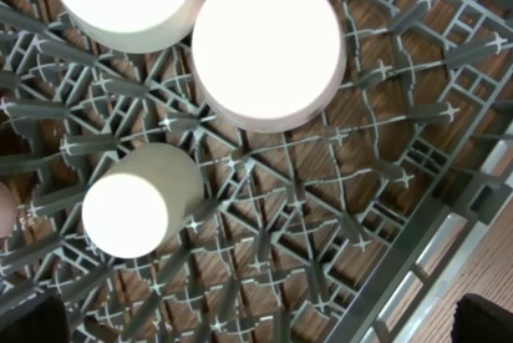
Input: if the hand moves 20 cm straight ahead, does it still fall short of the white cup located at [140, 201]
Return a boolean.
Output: false
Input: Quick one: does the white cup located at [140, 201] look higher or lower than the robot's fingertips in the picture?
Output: higher
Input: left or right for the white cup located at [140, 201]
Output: left
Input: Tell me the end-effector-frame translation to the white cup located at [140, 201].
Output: left: 7.7 cm, down: 5.6 cm, forward: 15.2 cm
